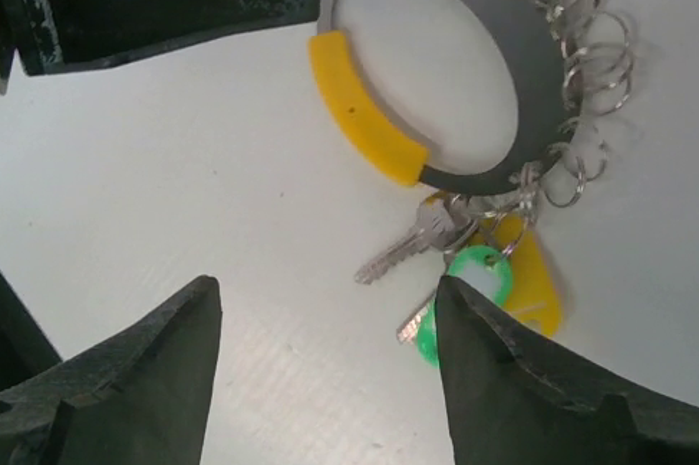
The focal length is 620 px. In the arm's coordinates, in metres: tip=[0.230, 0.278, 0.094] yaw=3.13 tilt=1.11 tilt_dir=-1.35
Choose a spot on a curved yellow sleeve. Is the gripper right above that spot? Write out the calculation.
Curved yellow sleeve: pixel (398, 155)
Where the gripper would land: (432, 302)
Offset right in the picture ≈ -0.012 m
Offset up in the picture ≈ 0.057 m
Picture right, in the arm's axes = (cos(yaw), sin(yaw)) = (cos(3.13), sin(3.13)) = (-1.000, 0.012)
Picture up, in the arm's axes = (-sin(yaw), cos(yaw)) = (-0.012, -1.000)
Move = offset right × picture right + offset up × picture up = -0.012 × (-1.000, 0.012) + 0.057 × (-0.012, -1.000) = (0.011, -0.057) m
New position = tip + move = (0.230, 0.278) + (0.011, -0.057) = (0.241, 0.221) m
Length of the move = √(0.011² + (-0.057)²) = 0.058 m
Lined up (within 0.02 m)? 0.058 ≥ 0.02, so no
